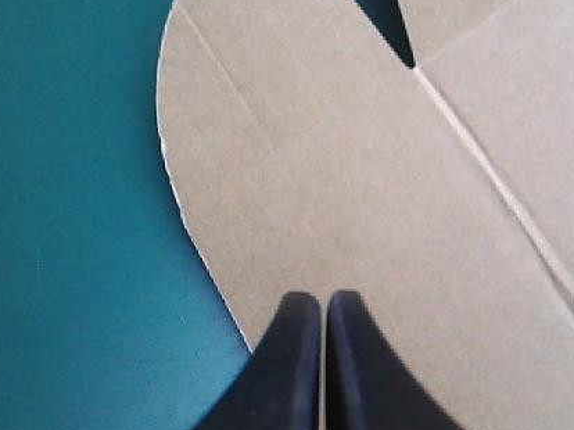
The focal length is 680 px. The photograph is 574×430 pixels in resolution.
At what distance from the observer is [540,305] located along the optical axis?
215 mm

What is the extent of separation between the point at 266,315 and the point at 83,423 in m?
0.068

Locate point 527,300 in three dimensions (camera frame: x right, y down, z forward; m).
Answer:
(0.076, 0.027, 0.217)

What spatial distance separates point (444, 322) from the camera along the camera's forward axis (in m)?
0.224

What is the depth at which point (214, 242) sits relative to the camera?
0.249m

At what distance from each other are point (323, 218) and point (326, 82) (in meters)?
0.049

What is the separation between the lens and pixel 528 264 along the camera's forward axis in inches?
8.56

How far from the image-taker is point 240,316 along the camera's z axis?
24.2cm

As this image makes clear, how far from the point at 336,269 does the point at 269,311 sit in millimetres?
27

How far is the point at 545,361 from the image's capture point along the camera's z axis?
0.213 metres

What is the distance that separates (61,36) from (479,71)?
0.168 m

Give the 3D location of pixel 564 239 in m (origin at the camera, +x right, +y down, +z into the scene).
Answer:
(0.088, 0.008, 0.216)

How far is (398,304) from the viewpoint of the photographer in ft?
0.752

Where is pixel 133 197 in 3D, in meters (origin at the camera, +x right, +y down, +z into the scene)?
(-0.057, -0.007, 0.258)

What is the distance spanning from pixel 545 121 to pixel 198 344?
138mm

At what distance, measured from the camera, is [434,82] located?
233 mm

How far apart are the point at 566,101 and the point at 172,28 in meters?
0.147

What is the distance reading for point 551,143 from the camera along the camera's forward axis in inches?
8.69
